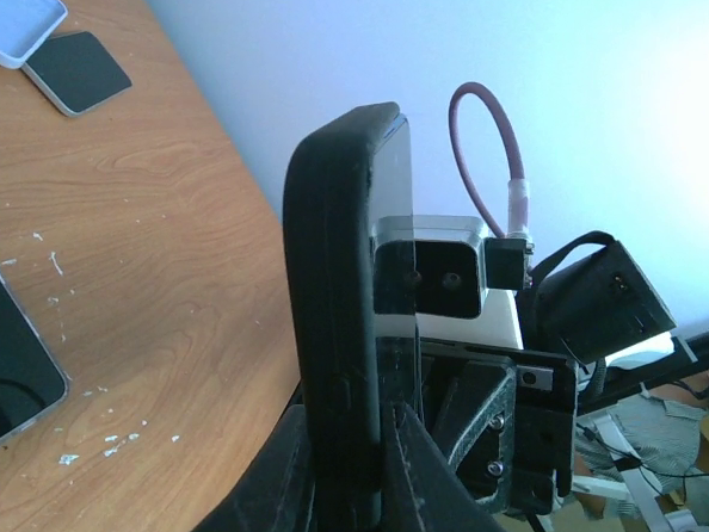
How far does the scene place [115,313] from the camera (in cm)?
37.7

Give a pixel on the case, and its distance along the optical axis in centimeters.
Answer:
(339, 308), 6.9 centimeters

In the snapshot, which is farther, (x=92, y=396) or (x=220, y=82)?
(x=220, y=82)

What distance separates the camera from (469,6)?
65.7cm

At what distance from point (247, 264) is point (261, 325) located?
0.281ft

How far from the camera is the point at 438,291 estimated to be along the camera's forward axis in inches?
8.21

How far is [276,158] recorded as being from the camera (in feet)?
2.52

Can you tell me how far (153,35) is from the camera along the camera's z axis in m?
0.66

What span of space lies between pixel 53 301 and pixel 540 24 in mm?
674

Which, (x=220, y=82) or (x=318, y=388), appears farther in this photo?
(x=220, y=82)

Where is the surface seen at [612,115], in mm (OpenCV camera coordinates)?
(362, -212, 658)

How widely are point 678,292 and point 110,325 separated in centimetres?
77.2

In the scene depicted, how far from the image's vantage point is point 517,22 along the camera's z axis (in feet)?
2.13

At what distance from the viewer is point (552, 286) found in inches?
10.88

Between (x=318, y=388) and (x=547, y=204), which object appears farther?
(x=547, y=204)

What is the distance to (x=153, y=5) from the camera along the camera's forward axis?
2.423ft

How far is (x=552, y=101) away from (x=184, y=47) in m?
0.58

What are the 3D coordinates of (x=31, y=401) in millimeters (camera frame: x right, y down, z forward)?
(-197, 83, 278)
